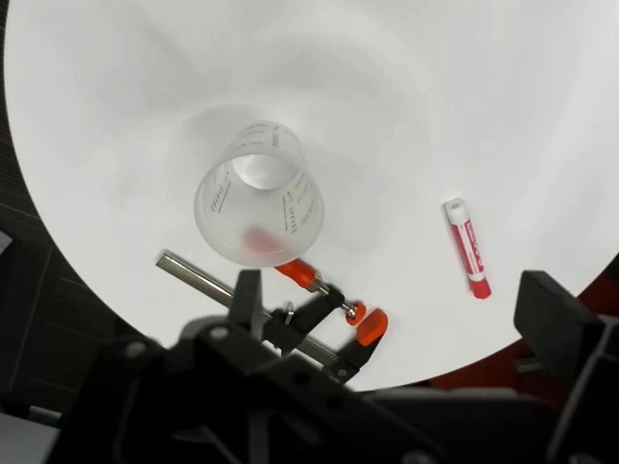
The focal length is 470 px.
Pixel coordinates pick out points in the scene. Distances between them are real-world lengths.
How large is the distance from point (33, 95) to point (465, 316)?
1.567 ft

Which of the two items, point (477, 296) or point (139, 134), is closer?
point (139, 134)

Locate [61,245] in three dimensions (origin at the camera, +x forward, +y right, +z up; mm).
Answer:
(457, -242, -13)

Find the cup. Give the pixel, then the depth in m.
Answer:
(260, 200), 0.444 m

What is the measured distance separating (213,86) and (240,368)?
33.9 cm

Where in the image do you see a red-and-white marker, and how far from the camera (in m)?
(469, 247), 0.469 m

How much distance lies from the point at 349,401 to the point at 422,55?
36.4 cm

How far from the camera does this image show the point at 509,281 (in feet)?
1.691

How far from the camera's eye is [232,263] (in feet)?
1.584

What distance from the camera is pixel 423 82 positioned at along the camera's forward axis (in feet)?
1.321

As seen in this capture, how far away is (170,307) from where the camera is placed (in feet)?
1.658

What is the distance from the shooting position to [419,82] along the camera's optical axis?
0.403 metres

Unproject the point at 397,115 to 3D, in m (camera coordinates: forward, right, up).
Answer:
(0.416, 0.077, 0.102)

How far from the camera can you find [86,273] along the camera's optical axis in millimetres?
477

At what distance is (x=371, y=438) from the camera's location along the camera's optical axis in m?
0.074

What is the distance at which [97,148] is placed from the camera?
412 mm

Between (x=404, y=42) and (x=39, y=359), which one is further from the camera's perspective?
(x=39, y=359)

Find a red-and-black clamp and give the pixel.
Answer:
(298, 274)

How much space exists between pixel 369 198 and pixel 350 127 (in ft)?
0.238
